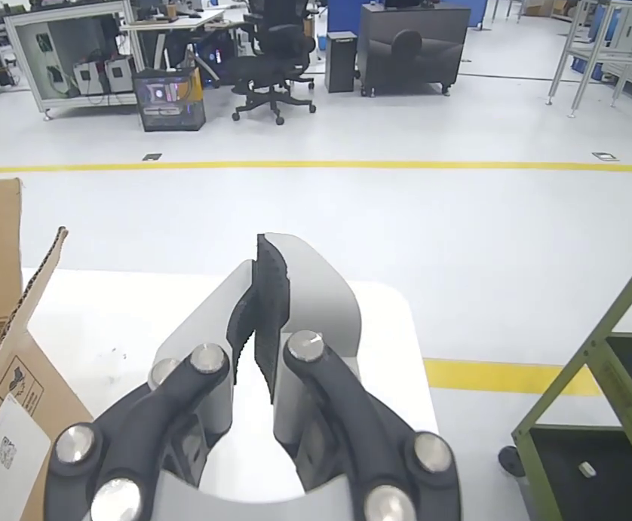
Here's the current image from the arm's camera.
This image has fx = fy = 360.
The z-distance from the camera to point (507,68) is 403 centimeters.
From where the picture was taken, point (72,214) is about 175 centimeters away.
The difference in camera distance, point (145,72) minus point (506,194), is 50 centimeters.
A string stretched from point (507,68) to point (145,72) would measure 368 centimeters.
The 3D distance between point (72,214) and point (140,186) comes to 40 centimeters.
Point (140,186) is at a depth of 199 centimeters.
Relative to the camera, point (179,93) sits at a depth of 257 centimeters.
Relative to the camera, point (614,248) sits at a depth of 169 centimeters.
